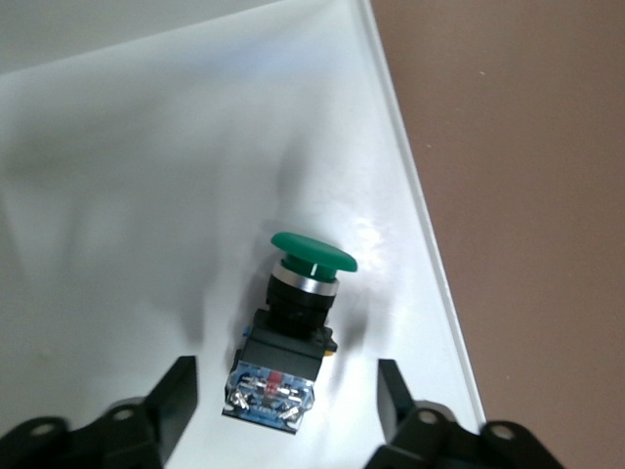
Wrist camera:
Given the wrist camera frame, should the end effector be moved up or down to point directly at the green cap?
In the picture, up.
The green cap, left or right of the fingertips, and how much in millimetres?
Around 9 mm right.
